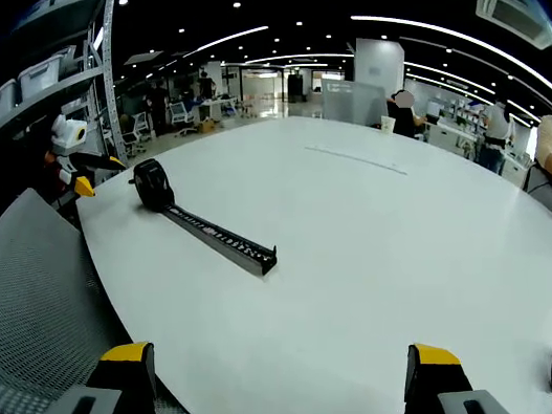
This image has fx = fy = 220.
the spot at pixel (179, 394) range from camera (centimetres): 11
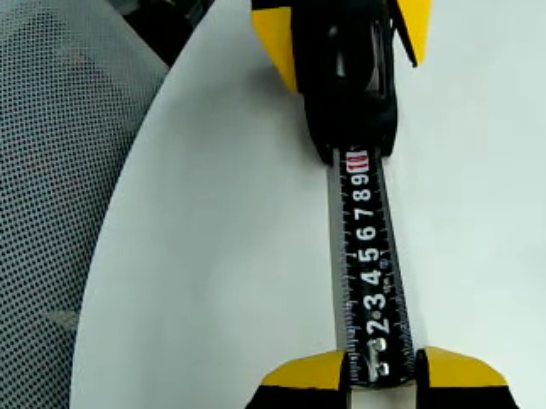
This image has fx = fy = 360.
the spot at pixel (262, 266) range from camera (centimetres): 16
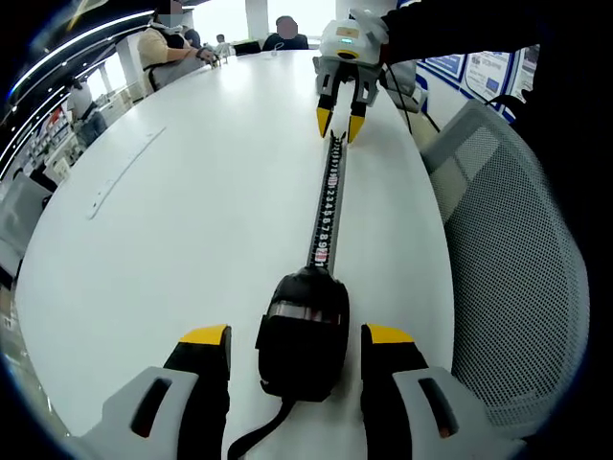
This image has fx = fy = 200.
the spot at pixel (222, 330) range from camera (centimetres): 9
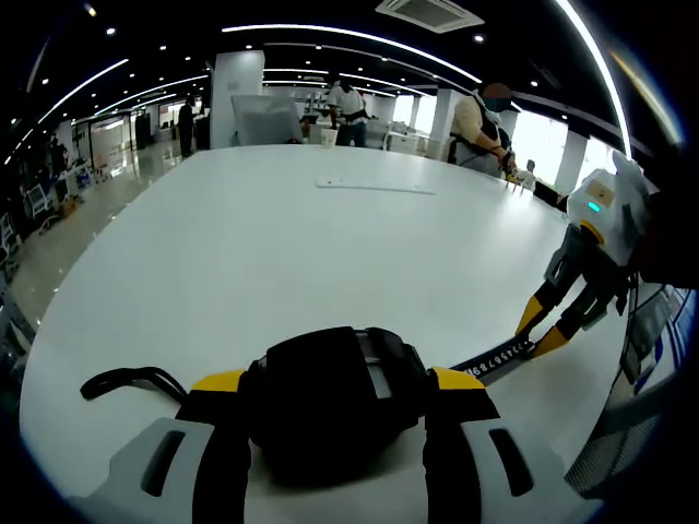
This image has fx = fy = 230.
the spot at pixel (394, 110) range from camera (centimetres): 552
